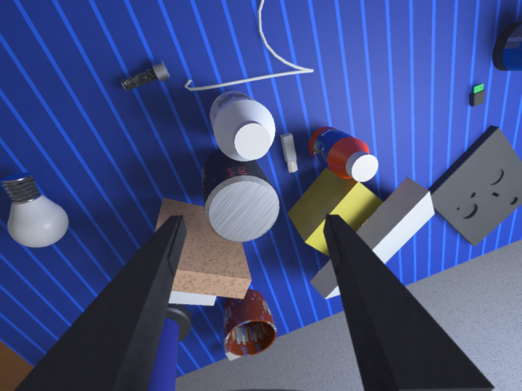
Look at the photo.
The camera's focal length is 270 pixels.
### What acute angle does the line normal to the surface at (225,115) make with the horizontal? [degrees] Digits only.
32

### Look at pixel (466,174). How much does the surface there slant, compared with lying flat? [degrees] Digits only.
0

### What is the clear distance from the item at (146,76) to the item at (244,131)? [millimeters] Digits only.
52

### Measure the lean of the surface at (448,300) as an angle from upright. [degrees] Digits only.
0

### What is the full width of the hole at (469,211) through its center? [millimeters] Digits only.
31

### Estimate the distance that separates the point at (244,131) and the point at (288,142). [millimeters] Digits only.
140

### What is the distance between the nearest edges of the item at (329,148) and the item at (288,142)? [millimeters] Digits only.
22

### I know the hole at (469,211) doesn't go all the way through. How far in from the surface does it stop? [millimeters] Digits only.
6

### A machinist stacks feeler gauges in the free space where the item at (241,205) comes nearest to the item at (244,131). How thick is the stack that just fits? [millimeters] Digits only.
7

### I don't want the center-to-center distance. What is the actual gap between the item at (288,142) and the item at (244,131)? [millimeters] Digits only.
36

